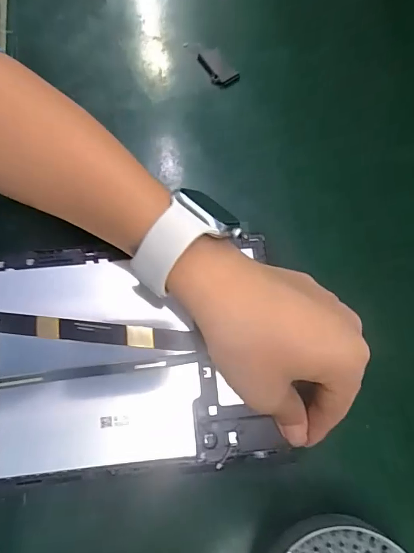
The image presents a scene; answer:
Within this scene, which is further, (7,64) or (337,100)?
(337,100)

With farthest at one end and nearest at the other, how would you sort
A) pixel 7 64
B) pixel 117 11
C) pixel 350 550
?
pixel 117 11
pixel 350 550
pixel 7 64

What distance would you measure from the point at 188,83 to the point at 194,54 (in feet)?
0.104

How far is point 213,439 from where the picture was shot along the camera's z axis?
27.3cm

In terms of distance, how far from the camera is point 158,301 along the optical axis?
1.099ft

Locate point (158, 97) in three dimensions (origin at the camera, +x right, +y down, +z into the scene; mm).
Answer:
(-44, -162, 337)

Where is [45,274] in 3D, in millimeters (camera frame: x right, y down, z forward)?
(-117, -3, 280)

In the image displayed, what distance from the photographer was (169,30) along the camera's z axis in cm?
34.3

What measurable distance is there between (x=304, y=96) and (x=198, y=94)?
3.92 inches

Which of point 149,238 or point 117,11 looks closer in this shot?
point 149,238

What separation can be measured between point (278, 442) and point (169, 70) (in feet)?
1.031

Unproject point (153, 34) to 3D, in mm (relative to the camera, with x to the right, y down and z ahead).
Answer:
(-50, -226, 339)

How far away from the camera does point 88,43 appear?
32.6 centimetres

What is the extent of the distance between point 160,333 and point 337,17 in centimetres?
33.7

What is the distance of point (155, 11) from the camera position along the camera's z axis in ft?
1.132

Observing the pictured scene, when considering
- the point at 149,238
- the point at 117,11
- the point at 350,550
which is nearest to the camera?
the point at 149,238

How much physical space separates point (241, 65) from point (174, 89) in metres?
0.068

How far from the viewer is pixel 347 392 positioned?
0.237 m

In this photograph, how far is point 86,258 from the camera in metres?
0.281

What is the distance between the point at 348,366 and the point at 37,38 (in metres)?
0.368

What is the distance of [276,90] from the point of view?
35.0 cm

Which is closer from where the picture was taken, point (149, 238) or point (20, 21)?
point (149, 238)

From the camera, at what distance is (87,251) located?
0.923 ft
